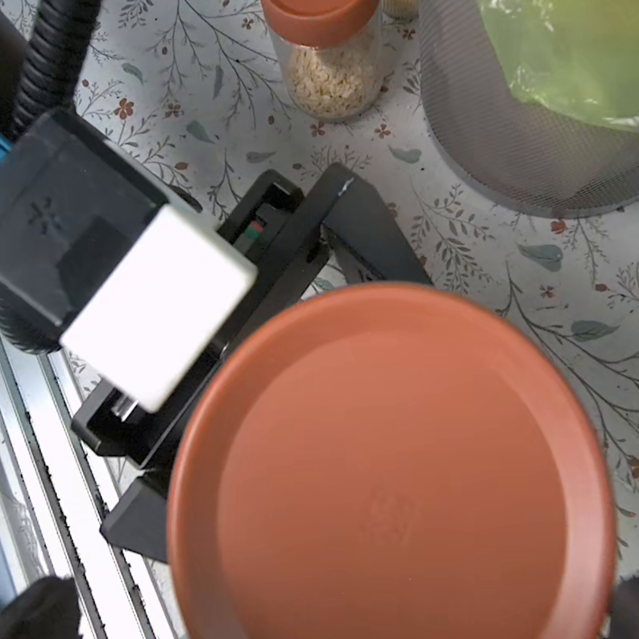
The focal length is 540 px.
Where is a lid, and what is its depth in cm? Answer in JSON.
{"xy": [392, 529], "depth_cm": 9.9}
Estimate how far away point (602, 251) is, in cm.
40.2
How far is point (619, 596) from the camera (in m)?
0.094
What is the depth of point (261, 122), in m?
0.469
